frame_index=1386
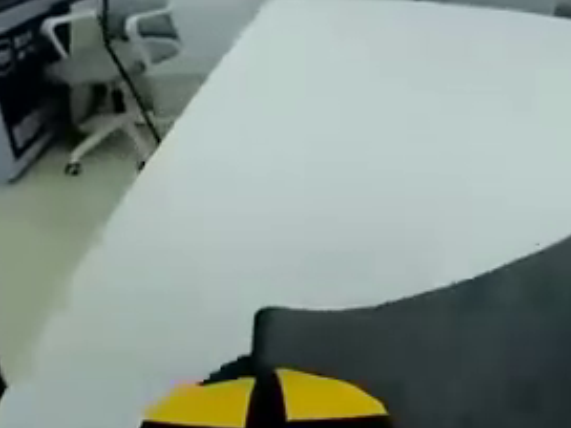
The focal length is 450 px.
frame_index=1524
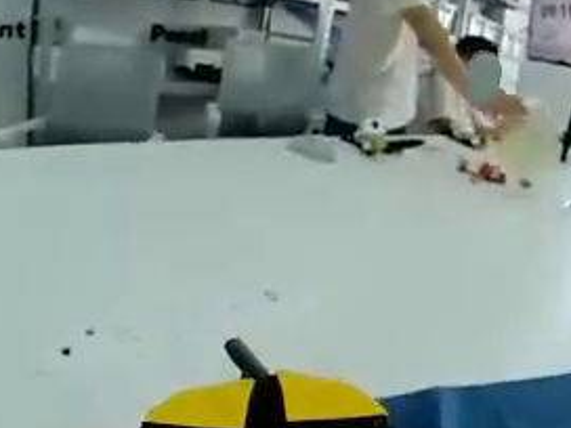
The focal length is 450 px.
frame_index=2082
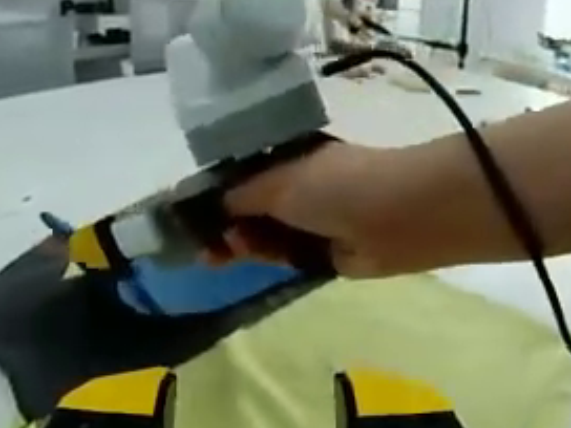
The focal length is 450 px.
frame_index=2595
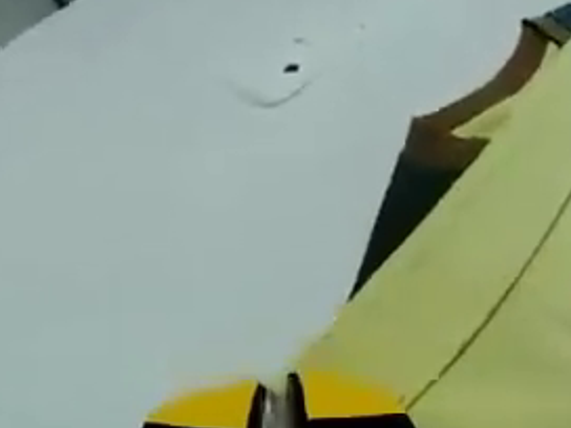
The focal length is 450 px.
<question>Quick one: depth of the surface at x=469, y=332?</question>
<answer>5 in</answer>
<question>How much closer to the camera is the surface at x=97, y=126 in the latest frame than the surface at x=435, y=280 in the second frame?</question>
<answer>11 in</answer>
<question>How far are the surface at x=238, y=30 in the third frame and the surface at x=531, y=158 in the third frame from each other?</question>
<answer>5 in</answer>
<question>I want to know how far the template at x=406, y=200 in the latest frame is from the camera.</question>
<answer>7 in</answer>
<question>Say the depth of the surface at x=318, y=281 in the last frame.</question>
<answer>6 in</answer>
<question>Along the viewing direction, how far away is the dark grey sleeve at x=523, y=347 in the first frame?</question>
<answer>6 in</answer>
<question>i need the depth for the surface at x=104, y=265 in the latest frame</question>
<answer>8 in</answer>
